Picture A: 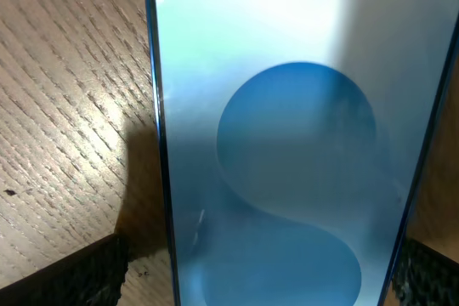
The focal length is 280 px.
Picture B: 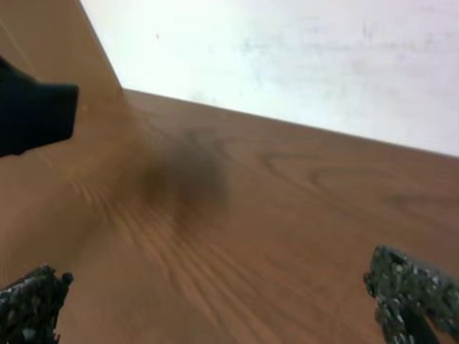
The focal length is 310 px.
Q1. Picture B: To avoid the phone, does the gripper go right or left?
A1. right

